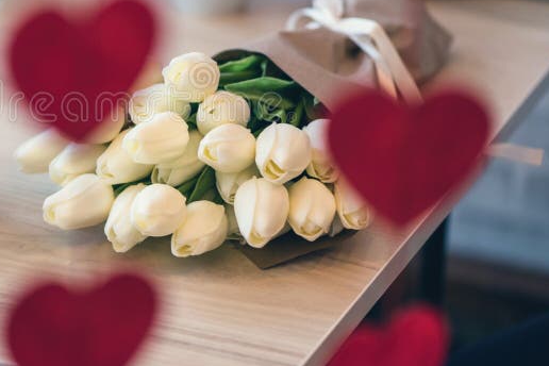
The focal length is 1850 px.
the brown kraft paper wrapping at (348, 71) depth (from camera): 1.261 metres
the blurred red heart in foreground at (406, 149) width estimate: 0.064 metres
